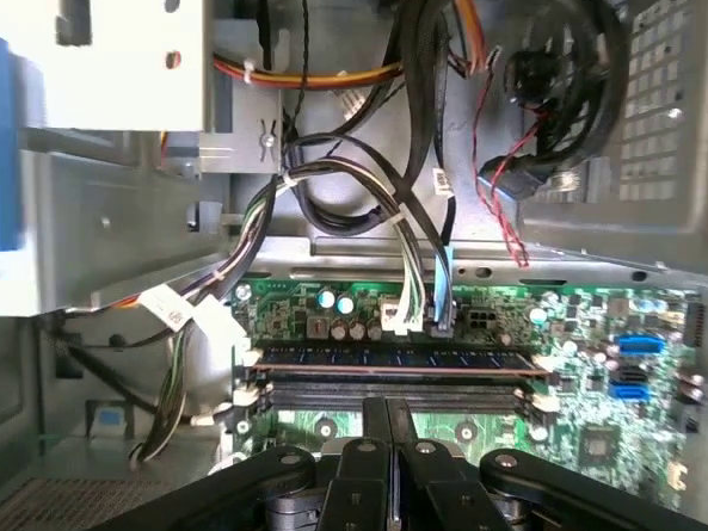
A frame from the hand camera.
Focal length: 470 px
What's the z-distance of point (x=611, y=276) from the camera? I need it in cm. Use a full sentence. The z-distance from the camera to point (x=611, y=276) is 25.0 cm.
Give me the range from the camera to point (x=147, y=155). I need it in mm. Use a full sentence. The z-distance from the camera to point (x=147, y=155) is 145 mm.
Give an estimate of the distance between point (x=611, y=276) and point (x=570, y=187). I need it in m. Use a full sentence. The direct distance between point (x=611, y=276) and point (x=570, y=187) works out to 0.099 m.
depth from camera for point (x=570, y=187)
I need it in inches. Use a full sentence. Point (x=570, y=187) sits 7.0 in from the camera.
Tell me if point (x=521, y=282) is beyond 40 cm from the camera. no
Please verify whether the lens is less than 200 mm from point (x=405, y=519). yes
